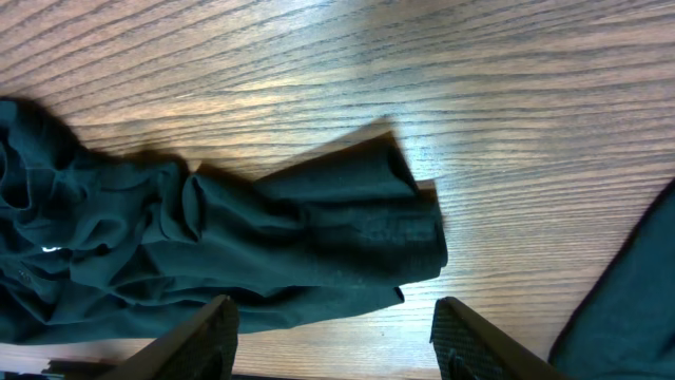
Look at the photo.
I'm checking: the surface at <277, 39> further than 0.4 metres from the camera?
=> No.
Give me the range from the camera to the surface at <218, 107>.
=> 0.201 metres.
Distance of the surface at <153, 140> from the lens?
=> 0.225 metres.
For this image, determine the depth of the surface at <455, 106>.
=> 0.176 metres.
